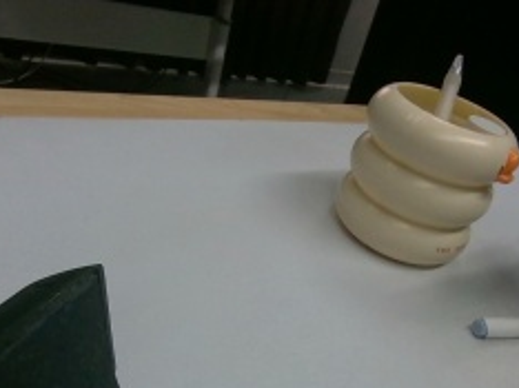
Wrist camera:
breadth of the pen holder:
3.8 inches
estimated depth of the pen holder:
11.6 inches
